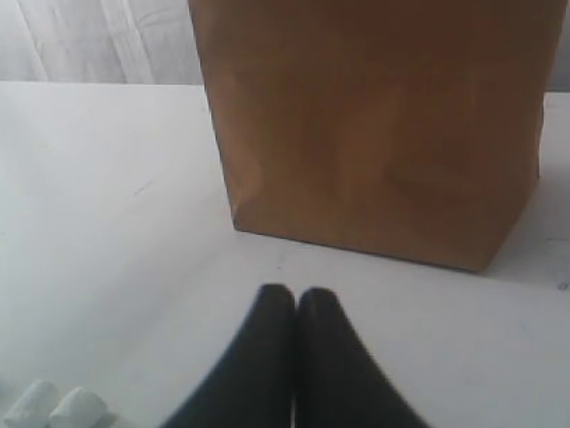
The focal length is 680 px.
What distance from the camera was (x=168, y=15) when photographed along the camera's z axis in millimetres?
1059

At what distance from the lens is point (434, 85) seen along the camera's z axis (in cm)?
42.0

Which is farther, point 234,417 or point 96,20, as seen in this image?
point 96,20

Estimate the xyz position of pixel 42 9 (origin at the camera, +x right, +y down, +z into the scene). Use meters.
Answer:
(-0.433, -0.366, 1.213)

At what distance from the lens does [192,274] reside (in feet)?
1.77

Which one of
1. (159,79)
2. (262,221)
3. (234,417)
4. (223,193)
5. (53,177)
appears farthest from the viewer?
(159,79)

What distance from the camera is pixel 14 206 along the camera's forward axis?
2.350ft

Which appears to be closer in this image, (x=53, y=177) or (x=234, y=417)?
(x=234, y=417)

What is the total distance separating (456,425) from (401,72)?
0.680 feet

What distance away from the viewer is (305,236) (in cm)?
53.9

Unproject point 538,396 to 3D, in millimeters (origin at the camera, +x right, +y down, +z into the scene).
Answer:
(135, 96, 374)

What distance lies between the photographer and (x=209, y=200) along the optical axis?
0.64 metres

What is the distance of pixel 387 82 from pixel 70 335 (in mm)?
286

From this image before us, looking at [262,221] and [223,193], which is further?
[223,193]

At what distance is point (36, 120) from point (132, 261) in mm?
477

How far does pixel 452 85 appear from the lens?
416 millimetres

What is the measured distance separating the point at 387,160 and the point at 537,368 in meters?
0.16

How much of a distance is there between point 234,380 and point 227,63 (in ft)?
1.40

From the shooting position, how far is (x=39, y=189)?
2.438 ft

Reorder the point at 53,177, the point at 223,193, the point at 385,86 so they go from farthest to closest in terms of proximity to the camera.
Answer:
the point at 53,177, the point at 223,193, the point at 385,86

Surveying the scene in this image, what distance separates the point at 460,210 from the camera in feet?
1.51

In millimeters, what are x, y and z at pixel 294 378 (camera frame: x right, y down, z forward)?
(1, 23, 98)

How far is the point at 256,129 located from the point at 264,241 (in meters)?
0.10
